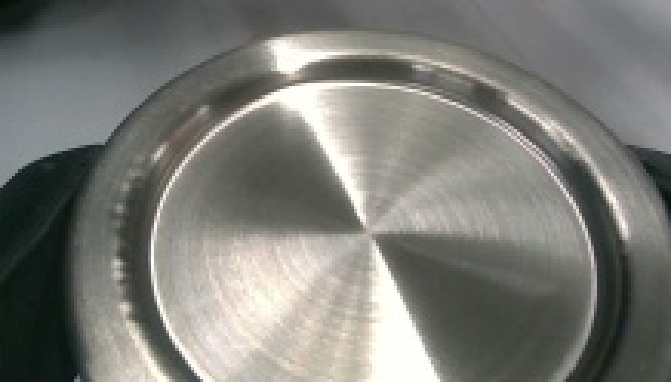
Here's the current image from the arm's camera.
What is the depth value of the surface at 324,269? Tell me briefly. The surface at 324,269 appears at a camera distance of 2.9 inches.
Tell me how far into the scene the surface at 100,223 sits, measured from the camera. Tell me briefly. The surface at 100,223 has a depth from the camera of 2.9 inches.
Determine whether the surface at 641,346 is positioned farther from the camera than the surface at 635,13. no
